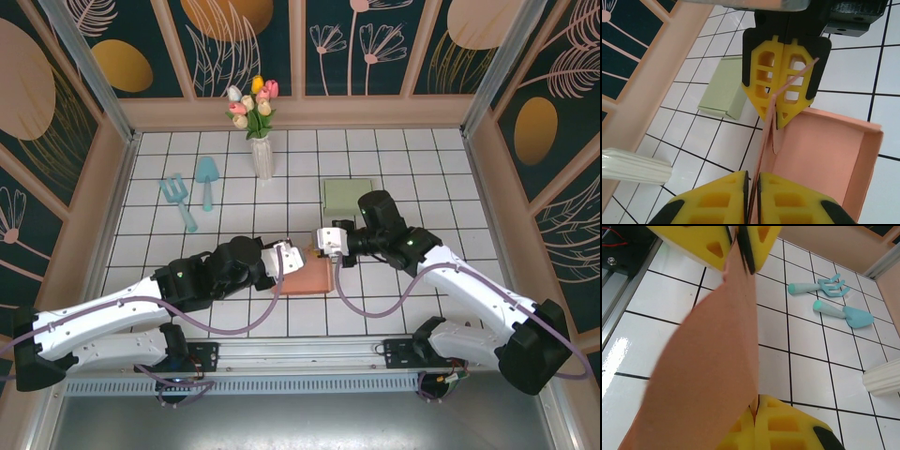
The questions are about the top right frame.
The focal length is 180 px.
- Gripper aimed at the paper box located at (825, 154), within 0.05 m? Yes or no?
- no
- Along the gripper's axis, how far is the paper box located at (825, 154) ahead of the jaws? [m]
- The paper box located at (825, 154): 0.111 m.
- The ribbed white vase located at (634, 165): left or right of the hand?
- Pretty sure it's left.
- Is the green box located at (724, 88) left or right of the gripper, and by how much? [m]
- 0.064 m left, approximately.
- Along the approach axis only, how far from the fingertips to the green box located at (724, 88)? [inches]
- About 13.6 in.
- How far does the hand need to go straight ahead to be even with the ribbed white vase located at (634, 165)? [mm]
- Something like 226 mm.
